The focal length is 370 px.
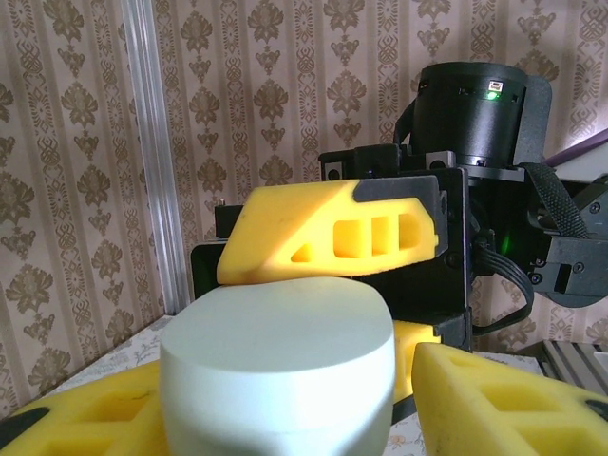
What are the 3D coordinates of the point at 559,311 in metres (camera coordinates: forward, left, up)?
(0.605, -0.416, -0.136)

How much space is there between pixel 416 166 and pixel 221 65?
0.644 meters

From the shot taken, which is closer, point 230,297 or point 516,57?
point 230,297

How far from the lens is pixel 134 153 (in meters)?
0.729

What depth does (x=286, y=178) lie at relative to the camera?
702 mm

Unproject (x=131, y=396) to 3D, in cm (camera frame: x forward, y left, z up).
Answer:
(6.8, 3.3, -3.1)

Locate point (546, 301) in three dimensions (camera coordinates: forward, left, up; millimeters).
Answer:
(607, -396, -121)

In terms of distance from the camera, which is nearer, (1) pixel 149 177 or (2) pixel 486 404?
(2) pixel 486 404

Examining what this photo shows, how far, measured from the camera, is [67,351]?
601 millimetres

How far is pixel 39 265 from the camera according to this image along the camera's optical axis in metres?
0.555

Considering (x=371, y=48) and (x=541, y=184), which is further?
(x=371, y=48)

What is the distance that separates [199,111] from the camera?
728 mm

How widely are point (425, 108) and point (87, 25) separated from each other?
66.4 cm

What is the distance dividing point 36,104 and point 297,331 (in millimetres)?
660

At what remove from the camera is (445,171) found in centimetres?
13.0

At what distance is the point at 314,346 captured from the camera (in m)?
0.056

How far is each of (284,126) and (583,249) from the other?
55.8 centimetres

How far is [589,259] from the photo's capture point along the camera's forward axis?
0.639 feet

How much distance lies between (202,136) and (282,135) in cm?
17.1

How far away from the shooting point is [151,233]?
77.8 cm

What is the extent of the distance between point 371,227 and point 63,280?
25.46 inches

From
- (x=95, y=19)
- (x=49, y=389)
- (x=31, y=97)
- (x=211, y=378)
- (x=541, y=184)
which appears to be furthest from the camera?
(x=95, y=19)

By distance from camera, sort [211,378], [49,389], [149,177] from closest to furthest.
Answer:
[211,378] < [49,389] < [149,177]
